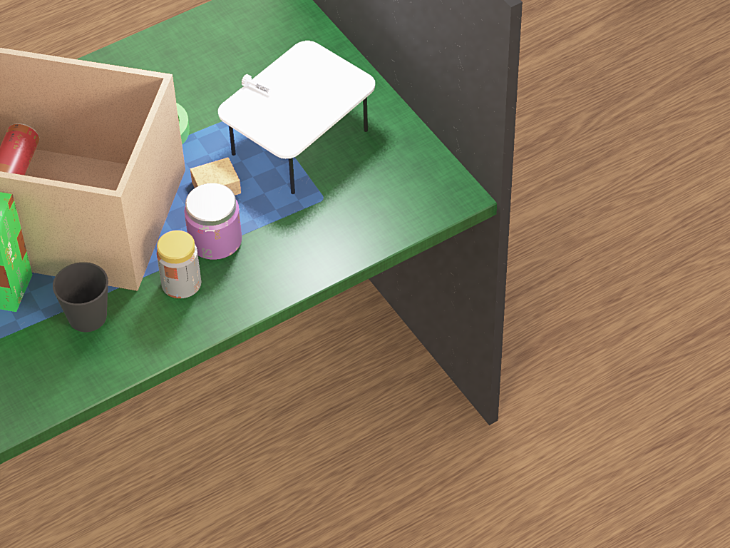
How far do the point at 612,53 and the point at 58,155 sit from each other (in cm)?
147.8

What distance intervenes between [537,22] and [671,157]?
48.3cm

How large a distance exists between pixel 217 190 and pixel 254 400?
719mm

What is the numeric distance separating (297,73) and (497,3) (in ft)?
1.541

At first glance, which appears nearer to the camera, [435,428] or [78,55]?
[435,428]

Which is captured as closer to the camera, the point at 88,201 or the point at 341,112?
the point at 88,201

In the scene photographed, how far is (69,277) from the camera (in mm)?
2918

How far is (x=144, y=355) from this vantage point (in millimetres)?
2899

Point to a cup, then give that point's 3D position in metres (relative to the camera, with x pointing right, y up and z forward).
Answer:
(83, 295), at (-0.435, -0.032, 2.951)

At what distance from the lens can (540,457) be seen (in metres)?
3.504

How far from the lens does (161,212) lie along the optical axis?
3.039 meters

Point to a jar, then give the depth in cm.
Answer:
[213, 220], 294.3 cm

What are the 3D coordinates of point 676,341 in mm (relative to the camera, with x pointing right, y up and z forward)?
(598, -129, 3665)

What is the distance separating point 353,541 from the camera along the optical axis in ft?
11.151

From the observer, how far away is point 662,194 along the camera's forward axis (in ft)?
12.804

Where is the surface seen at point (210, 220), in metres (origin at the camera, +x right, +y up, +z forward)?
(-0.238, 0.082, 2.942)

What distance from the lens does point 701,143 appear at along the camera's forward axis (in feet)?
13.089

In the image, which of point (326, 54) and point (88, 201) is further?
point (326, 54)

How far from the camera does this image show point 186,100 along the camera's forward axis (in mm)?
3239
